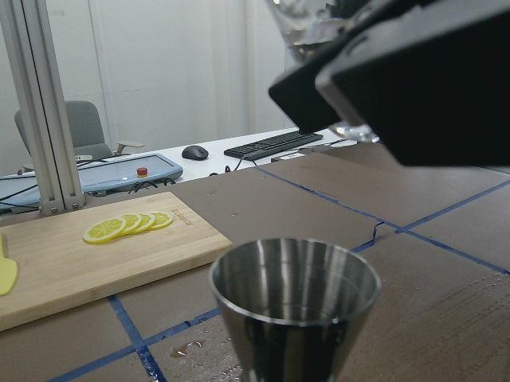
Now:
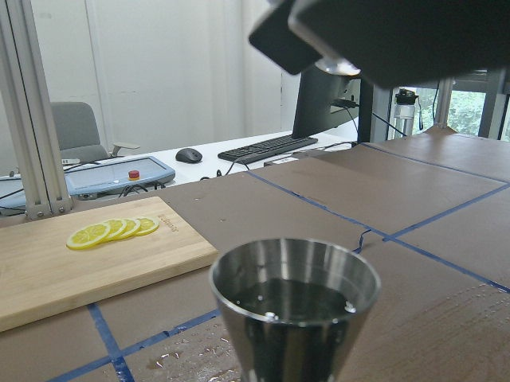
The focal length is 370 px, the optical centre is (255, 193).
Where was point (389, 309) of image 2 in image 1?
[406, 299]
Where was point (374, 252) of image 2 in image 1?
[387, 244]
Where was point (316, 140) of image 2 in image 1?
[322, 136]
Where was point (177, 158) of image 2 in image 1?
[183, 155]
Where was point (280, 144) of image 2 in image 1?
[285, 140]
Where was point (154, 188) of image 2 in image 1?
[164, 184]
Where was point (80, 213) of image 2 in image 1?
[93, 209]
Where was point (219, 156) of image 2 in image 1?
[225, 153]
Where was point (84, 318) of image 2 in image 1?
[106, 310]
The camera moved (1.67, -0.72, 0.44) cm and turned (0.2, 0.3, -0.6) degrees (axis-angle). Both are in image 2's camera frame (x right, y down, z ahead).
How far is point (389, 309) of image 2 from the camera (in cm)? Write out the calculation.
In image 1: (406, 299)
Lens distortion: small
Corrected for the turn = (406, 299) rotated by (-0.2, -0.3, 0.6) degrees = (403, 302)
Disparity in x = 403 - 389 = 14 px
Pixels from centre = 403 - 255 = 148 px
Depth = (focal length × move right - pixels from centre × move ahead) / disparity = (370 × 1.67 - 148 × 0.44) / 14 = (617.9 - 65.12) / 14 = 552.78 / 14 = 39.5 cm
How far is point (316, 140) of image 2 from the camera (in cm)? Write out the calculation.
In image 1: (322, 136)
Lens distortion: small
Corrected for the turn = (322, 136) rotated by (-0.2, -0.3, 0.6) degrees = (321, 138)
Disparity in x = 321 - 316 = 5 px, too small to triangulate
Depth ≈ 154.5 cm
